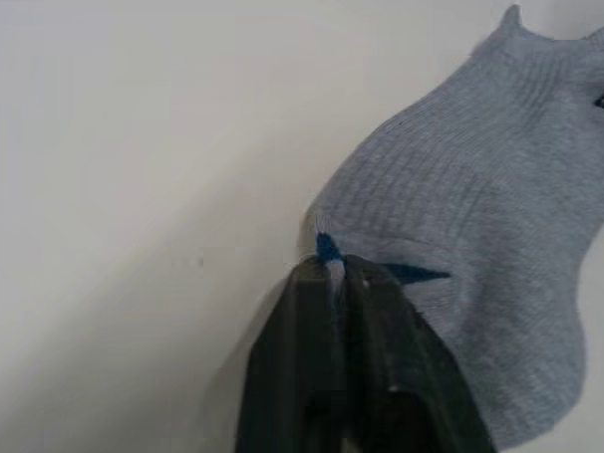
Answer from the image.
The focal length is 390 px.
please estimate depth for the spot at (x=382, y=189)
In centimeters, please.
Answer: 10.7
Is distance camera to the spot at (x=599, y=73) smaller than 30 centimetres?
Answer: Yes
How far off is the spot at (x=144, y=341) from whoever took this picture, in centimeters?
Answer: 8.2
